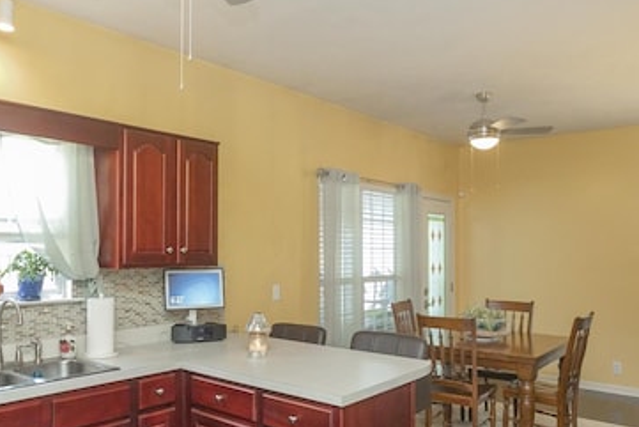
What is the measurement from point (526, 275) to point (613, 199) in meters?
1.17

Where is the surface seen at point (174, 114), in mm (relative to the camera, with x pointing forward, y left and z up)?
(3493, 944, 634)

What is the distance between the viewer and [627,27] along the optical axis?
3324 mm

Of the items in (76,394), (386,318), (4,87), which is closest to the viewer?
(76,394)

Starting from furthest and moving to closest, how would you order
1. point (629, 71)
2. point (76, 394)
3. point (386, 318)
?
point (386, 318) > point (629, 71) > point (76, 394)

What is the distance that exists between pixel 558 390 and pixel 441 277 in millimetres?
2675

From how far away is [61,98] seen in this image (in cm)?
291

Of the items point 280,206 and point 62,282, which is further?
point 280,206

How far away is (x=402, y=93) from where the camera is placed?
455 cm

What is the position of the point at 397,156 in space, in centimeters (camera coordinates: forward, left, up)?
(569, -77, 56)

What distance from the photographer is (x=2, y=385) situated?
2407mm

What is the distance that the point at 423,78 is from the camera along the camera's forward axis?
165 inches

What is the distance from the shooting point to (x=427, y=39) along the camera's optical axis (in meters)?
3.44

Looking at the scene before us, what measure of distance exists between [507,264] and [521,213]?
1.99 feet

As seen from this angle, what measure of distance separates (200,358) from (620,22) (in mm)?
2939

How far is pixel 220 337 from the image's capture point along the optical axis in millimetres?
3296

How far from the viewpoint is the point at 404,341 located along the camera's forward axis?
3138 mm

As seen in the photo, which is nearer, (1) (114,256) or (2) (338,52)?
(1) (114,256)

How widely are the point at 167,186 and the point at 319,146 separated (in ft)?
5.99

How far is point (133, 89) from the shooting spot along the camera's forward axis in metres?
3.27

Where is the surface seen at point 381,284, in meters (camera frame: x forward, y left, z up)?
(5.33, -0.58, -0.70)

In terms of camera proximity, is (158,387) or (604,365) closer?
(158,387)

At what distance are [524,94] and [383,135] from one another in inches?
53.8
